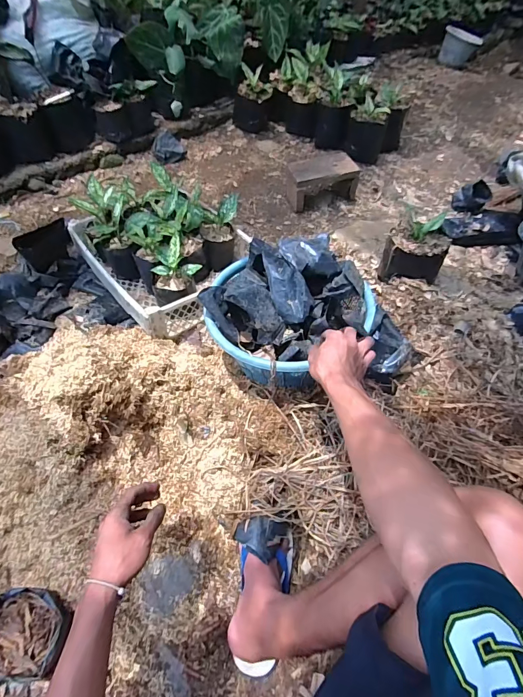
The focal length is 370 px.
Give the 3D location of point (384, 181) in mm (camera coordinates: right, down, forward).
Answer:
(511, -694, 1521)

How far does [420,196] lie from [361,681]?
155.0 cm

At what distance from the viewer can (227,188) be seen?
4.819 feet

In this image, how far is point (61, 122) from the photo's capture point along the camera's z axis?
1393mm

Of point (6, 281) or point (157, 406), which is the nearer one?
point (157, 406)

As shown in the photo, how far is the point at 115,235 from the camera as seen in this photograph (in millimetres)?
1042

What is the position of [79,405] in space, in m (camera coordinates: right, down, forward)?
(-0.325, 0.102, 0.653)

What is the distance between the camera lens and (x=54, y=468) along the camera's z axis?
2.147ft

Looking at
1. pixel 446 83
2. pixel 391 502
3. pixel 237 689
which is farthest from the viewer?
pixel 446 83

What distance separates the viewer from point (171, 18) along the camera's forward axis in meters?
1.393

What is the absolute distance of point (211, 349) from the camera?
94.0 cm

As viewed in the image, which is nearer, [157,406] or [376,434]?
[376,434]

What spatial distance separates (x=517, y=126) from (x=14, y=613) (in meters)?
2.719

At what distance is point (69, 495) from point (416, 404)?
26.70 inches

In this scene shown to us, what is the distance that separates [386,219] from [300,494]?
1104mm

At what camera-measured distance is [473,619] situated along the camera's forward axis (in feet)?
0.798

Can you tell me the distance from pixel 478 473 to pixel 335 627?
32.3 centimetres

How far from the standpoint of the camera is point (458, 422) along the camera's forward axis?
26.86 inches

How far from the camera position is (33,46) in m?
1.241

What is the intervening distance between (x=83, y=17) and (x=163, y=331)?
1.392m

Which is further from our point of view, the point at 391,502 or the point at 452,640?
the point at 391,502

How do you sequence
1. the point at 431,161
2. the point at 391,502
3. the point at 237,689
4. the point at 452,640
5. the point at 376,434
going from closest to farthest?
1. the point at 452,640
2. the point at 391,502
3. the point at 376,434
4. the point at 237,689
5. the point at 431,161

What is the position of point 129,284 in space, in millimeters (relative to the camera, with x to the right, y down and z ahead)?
(-400, -195, 1110)
